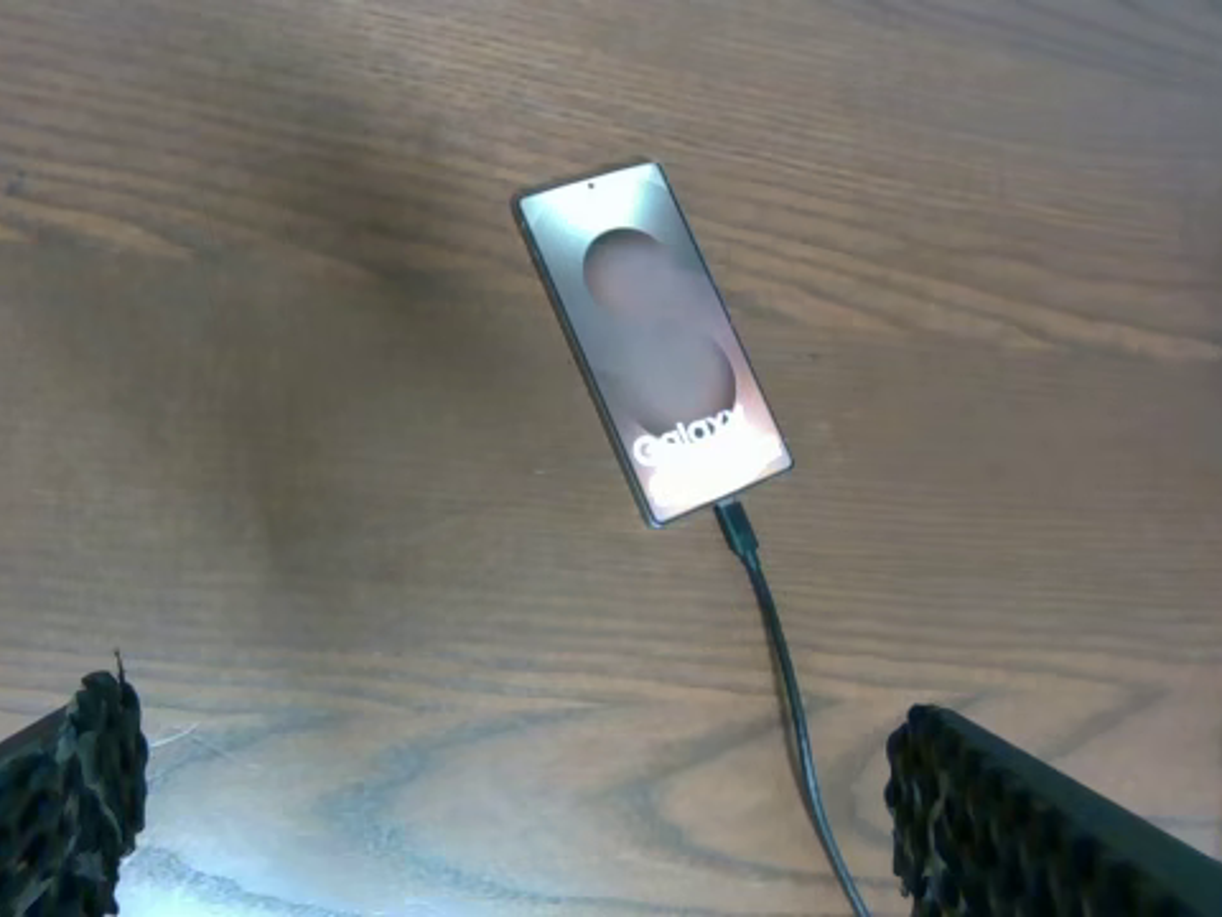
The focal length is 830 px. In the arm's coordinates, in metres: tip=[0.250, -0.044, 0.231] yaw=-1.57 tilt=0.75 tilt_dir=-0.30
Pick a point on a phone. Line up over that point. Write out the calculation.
Phone: pixel (693, 431)
Where the gripper would land: (365, 698)
Offset right in the image ≈ 0.138 m
Offset up in the image ≈ 0.116 m
Image right, in the arm's axes = (cos(yaw), sin(yaw)) = (cos(-1.57), sin(-1.57)) = (0.001, -1.000)
Image up, in the arm's axes = (-sin(yaw), cos(yaw)) = (1.000, 0.001)
Move = offset right · image right + offset up · image up = 0.138 · (0.001, -1.000) + 0.116 · (1.000, 0.001) = (0.116, -0.138) m
Goal = tip + move = (0.250, -0.044) + (0.116, -0.138) = (0.366, -0.182) m
Length of the move = √(0.116² + (-0.138)²) = 0.180 m
Already lined up (within 0.02 m)? 0.180 ≥ 0.02, so no
